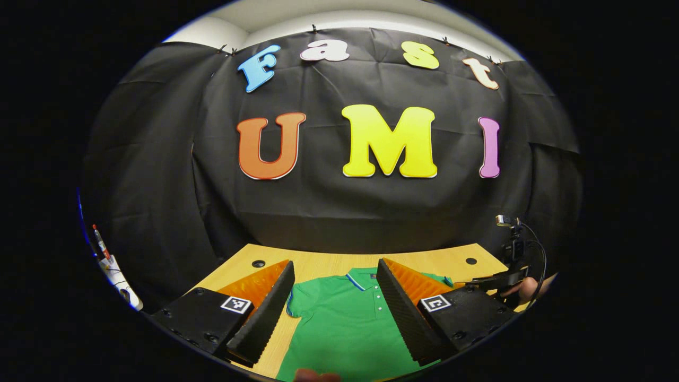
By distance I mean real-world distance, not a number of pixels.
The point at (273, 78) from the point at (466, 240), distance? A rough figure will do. Roughly 120 cm.
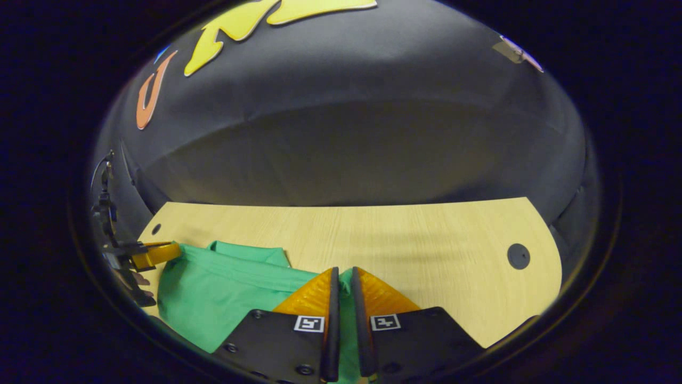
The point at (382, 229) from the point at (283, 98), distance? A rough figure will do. Roughly 23 cm.
